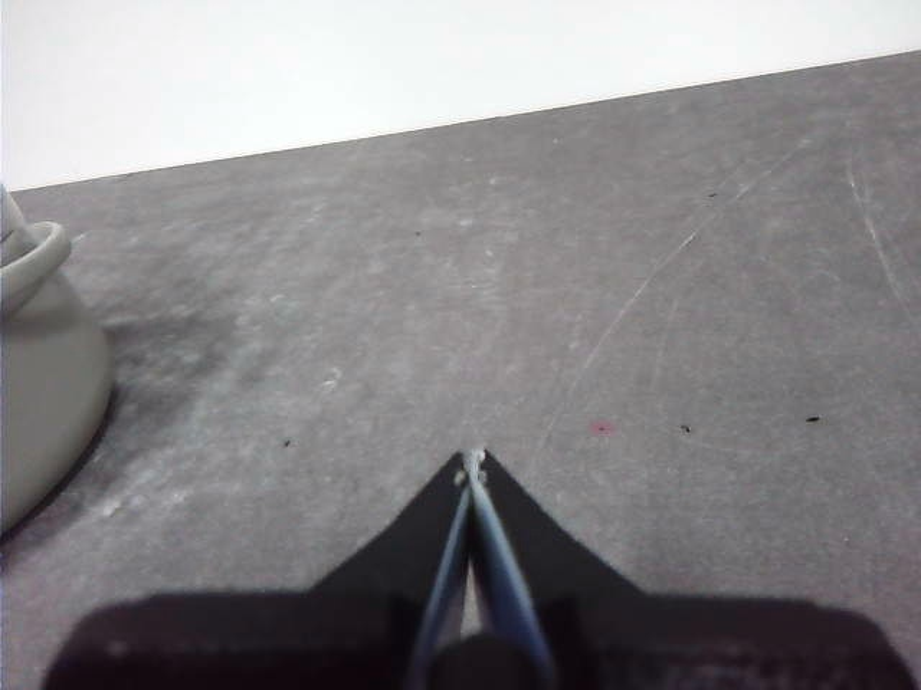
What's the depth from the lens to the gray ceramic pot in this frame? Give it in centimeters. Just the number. 31.4
